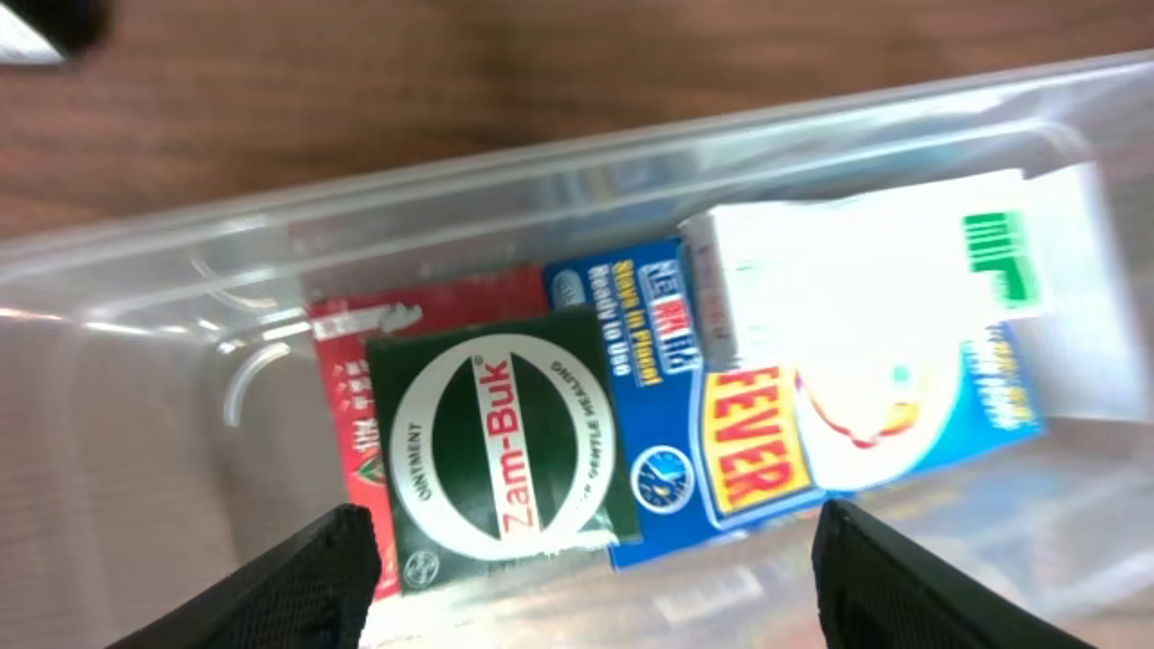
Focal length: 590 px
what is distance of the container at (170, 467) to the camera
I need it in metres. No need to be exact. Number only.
0.19
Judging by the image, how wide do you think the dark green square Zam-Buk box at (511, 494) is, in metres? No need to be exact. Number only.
0.06
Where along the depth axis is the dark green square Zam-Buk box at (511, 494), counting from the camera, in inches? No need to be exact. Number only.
6
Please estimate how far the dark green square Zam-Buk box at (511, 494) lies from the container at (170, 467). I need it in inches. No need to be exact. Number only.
5
